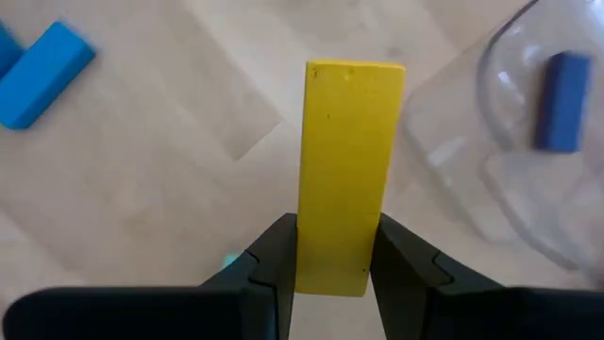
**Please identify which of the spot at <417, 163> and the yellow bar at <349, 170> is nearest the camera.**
The yellow bar at <349, 170>.

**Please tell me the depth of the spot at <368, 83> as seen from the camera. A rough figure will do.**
Approximately 3 inches.

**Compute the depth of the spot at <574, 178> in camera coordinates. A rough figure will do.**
Approximately 10 inches.

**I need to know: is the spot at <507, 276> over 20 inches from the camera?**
Nope.

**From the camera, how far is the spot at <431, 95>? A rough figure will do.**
Approximately 10 inches.

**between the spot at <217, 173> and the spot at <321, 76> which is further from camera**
The spot at <217, 173>.

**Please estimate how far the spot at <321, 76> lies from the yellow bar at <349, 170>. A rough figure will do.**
Approximately 1 inch.

